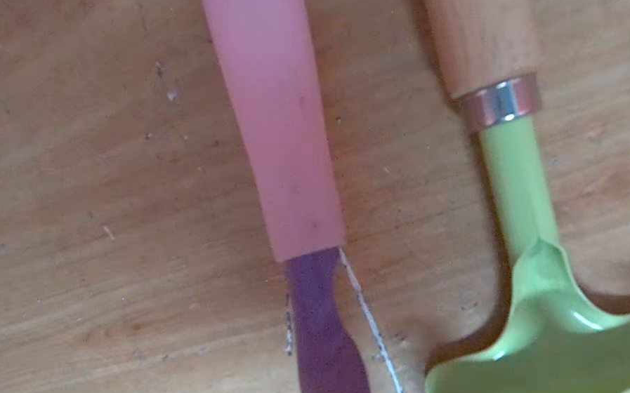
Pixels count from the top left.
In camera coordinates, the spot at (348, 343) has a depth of 0.133 metres.
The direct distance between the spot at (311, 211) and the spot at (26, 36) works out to 0.101 metres.
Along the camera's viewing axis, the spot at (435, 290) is 0.130 metres out.
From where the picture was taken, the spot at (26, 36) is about 0.153 metres away.
